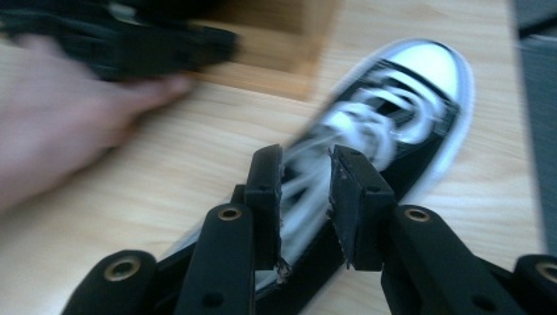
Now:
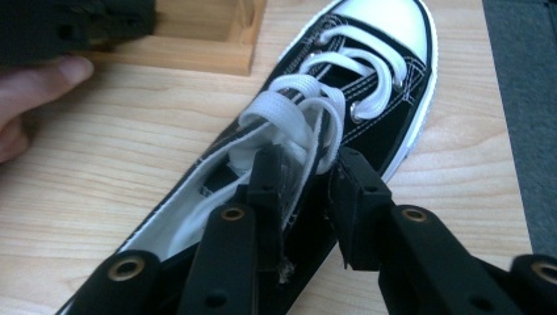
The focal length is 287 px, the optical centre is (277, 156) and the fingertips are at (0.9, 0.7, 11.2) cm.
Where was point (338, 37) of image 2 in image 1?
[385, 78]
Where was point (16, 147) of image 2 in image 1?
[123, 137]
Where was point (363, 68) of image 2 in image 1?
[404, 105]
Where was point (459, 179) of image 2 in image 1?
[483, 207]
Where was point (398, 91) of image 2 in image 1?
[434, 126]
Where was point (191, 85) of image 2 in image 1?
[259, 104]
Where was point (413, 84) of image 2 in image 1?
[446, 122]
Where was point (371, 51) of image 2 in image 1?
[412, 92]
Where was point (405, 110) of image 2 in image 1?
[438, 142]
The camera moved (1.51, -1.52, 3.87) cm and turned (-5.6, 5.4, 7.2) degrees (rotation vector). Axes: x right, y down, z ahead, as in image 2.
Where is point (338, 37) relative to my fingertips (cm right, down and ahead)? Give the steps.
Same point in image 1: (385, 78)
Lens distortion: small
Without the rotation = (385, 78) rotated by (5.6, -5.4, -7.2) degrees = (346, 38)
Disparity in x = 346 - 338 = 8 px, too small to triangulate
Depth by eye: about 17.2 cm
Right of the camera = (x - centre x) * depth / focal length = (338 - 277) * 17.2 / 287 = 3.7 cm
Down from the camera = (y - centre y) * depth / focal length = (37 - 156) * 17.2 / 287 = -7.1 cm
From the fingertips = (right, down, depth) - fingertips = (3.7, -7.1, 17.2) - (0.9, 0.7, 11.2) = (2.8, -7.8, 6.0) cm
Between the fingers? no
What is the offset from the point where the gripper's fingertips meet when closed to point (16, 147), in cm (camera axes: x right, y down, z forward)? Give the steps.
Same point in image 1: (123, 137)
Lens distortion: small
Without the rotation = (123, 137) rotated by (5.6, -5.4, -7.2) degrees = (82, 129)
Disparity in x = 82 - 16 = 66 px
Pixels from centre = 82 - 277 = -195 px
Depth = (focal length * move right - pixels from centre * move ahead) / disparity = (287 * 1.51 - (-195) * 3.87) / 66 = (433.37 - (-754.65)) / 66 = 1188.02 / 66 = 18.0 cm
Right of the camera: about -16.6 cm
Down from the camera: about -0.6 cm
From the fingertips = (right, down, depth) - fingertips = (-16.6, -0.6, 18.0) - (0.9, 0.7, 11.2) = (-17.5, -1.3, 6.8) cm
Between the fingers? no
